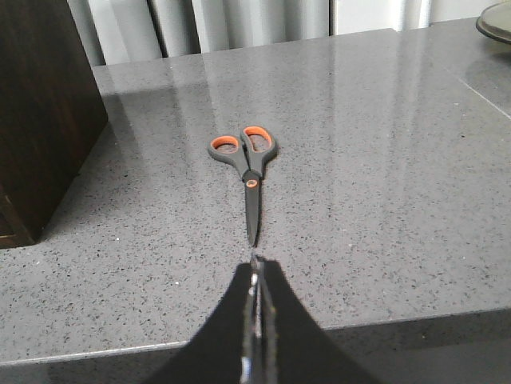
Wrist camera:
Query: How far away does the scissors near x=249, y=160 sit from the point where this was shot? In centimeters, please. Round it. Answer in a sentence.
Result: The camera sees the scissors near x=249, y=160 at a depth of 42cm.
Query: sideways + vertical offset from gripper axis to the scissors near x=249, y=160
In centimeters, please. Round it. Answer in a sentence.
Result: The in-plane displacement from the gripper axis to the scissors near x=249, y=160 amounts to 1cm to the left and 5cm down.
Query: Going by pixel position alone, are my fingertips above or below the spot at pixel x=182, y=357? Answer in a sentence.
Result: In the camera image, the fingertips are above the spot at pixel x=182, y=357.
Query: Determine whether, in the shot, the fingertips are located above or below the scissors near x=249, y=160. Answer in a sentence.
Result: In the shot, the fingertips are below the scissors near x=249, y=160.
